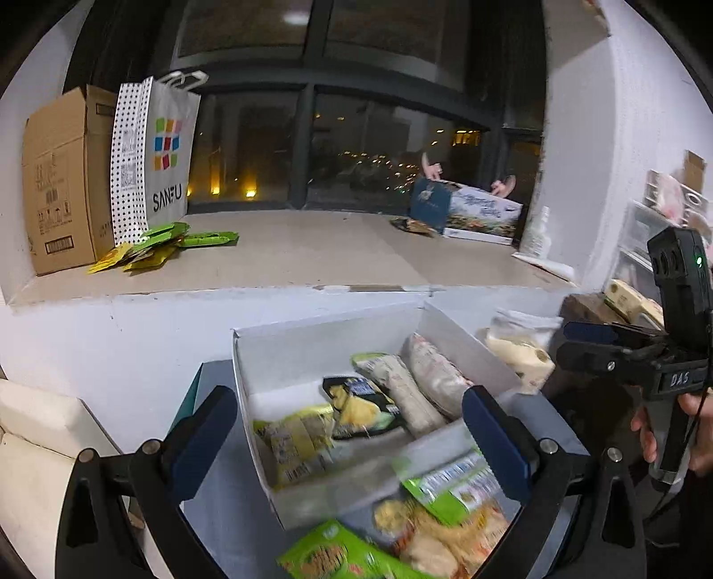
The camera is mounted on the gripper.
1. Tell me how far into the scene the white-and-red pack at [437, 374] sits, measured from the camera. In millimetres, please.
Maybe 341 mm.
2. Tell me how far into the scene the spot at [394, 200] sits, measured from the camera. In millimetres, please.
Maybe 912 mm.
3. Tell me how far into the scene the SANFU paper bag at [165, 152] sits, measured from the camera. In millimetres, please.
Maybe 495 mm.
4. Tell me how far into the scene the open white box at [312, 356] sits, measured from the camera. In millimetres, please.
Maybe 367 mm.
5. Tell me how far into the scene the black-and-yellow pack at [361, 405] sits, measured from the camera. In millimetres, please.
Maybe 302 mm.
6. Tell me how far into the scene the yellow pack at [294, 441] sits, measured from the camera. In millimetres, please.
Maybe 260 mm.
